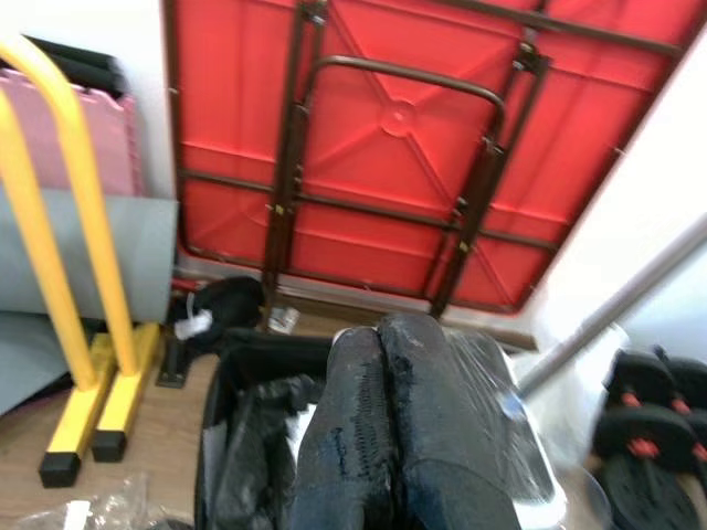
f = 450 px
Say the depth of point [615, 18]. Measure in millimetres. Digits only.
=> 712
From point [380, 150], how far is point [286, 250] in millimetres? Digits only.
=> 317
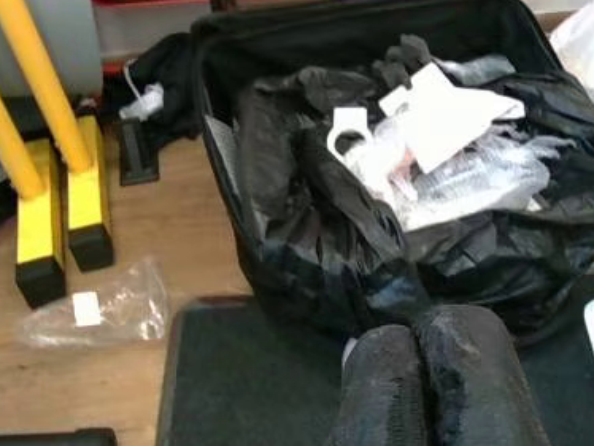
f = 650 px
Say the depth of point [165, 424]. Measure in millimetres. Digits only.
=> 809
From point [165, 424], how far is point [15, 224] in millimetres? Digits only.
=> 474
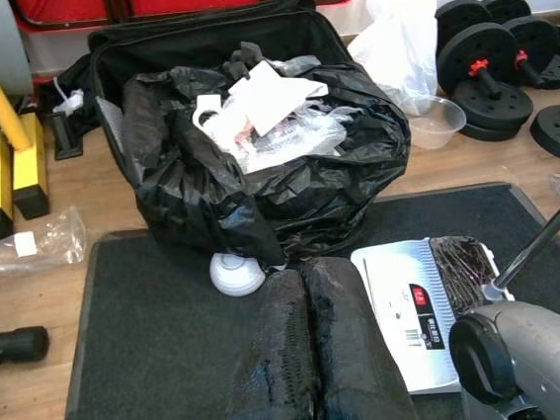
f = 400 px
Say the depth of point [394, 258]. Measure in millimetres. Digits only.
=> 759
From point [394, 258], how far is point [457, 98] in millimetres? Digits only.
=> 538
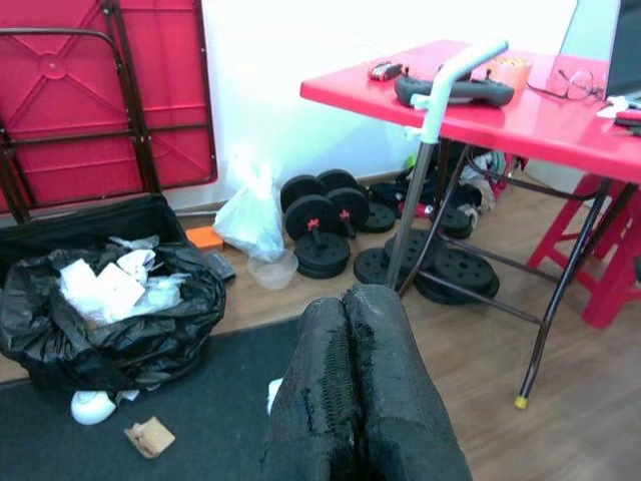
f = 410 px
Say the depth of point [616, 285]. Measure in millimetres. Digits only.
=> 1287
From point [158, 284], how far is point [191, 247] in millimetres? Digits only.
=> 131
